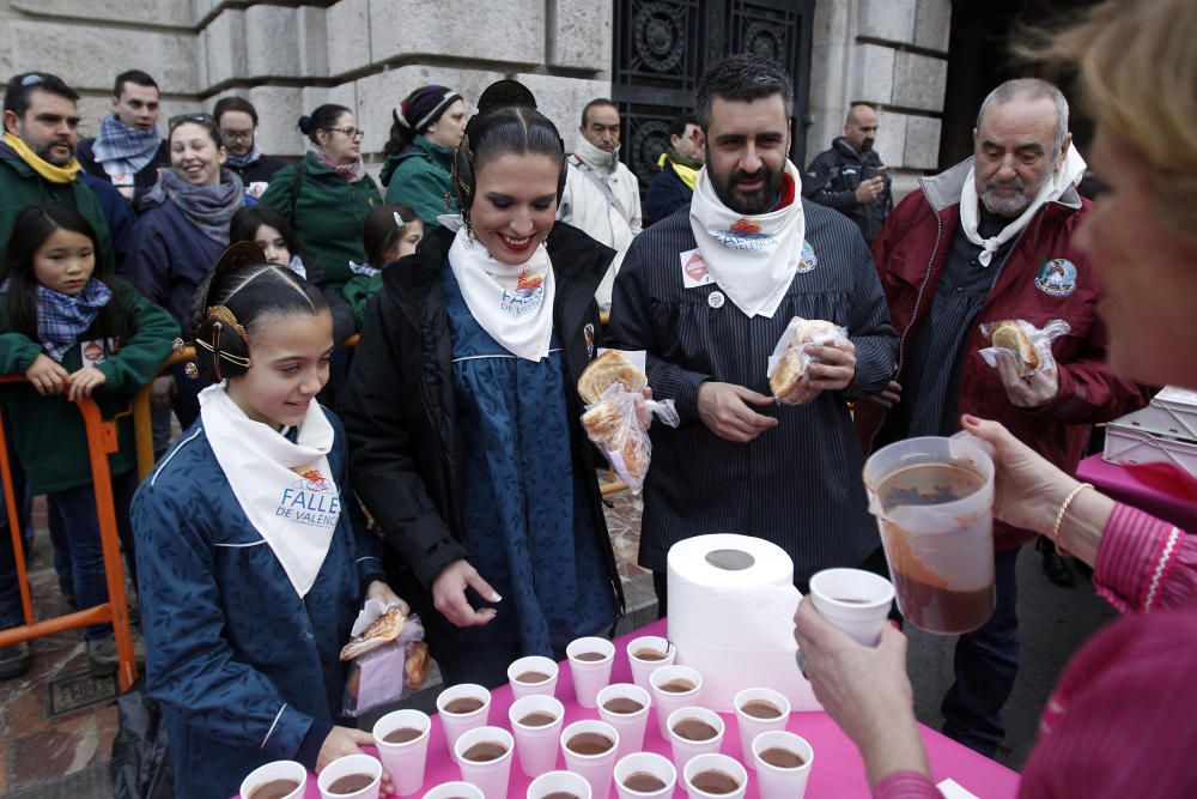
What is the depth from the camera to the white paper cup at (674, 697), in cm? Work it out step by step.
Edges: (666, 665), (666, 739)
Real size parallel to the image plane ~ 15.2 cm
Apparent size = 739 - 665 = 74 px
Focal length ~ 810 px
Depth = focal length * real size / apparent size = 810 * 15.2 / 74 = 166.4 cm
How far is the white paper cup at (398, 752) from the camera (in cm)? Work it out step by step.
Edges: (401, 709), (401, 796)
Real size parallel to the image plane ~ 16.2 cm
Apparent size = 796 - 709 = 87 px
Depth = focal length * real size / apparent size = 810 * 16.2 / 87 = 150.8 cm
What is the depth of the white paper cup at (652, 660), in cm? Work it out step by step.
Edges: (647, 635), (647, 688)
Real size parallel to the image plane ~ 11.8 cm
Apparent size = 688 - 635 = 53 px
Depth = focal length * real size / apparent size = 810 * 11.8 / 53 = 180.3 cm
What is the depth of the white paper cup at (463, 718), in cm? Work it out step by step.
Edges: (451, 686), (451, 753)
Real size parallel to the image plane ~ 13.2 cm
Apparent size = 753 - 686 = 67 px
Depth = focal length * real size / apparent size = 810 * 13.2 / 67 = 159.6 cm
